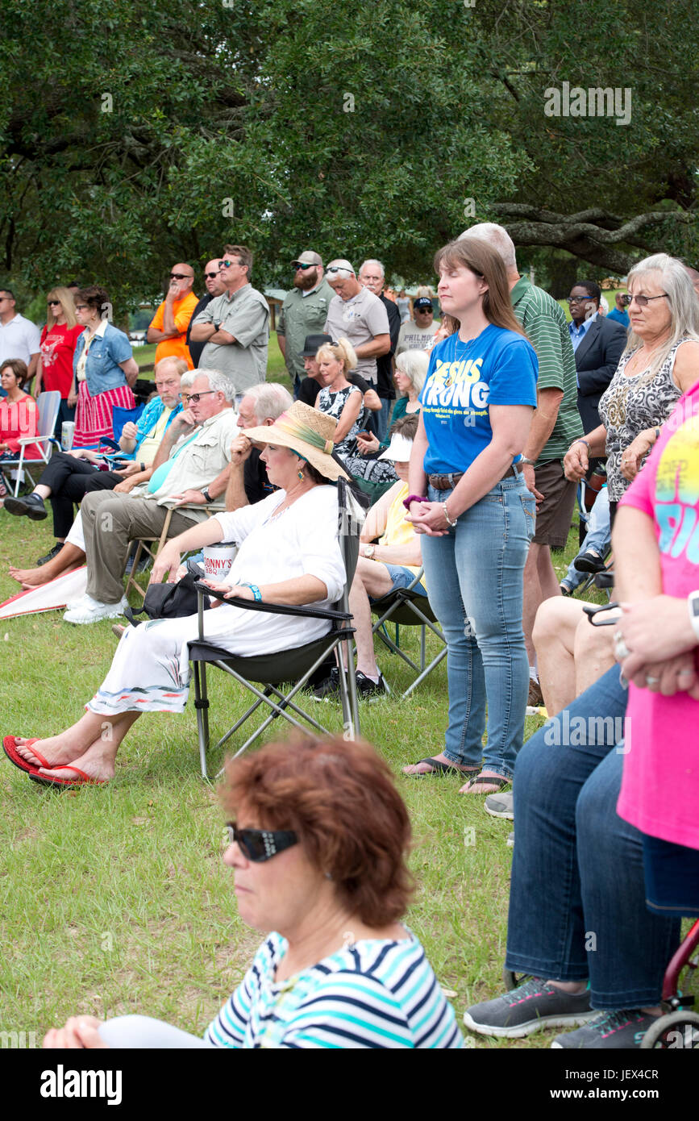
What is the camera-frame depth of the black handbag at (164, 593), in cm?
468.0
